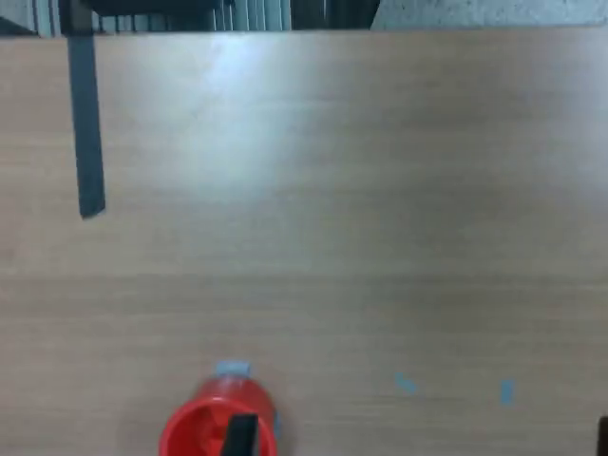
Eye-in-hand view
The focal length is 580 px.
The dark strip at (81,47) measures 2 cm across.
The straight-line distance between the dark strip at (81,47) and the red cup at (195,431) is 36 cm.
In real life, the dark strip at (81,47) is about 16 cm long.
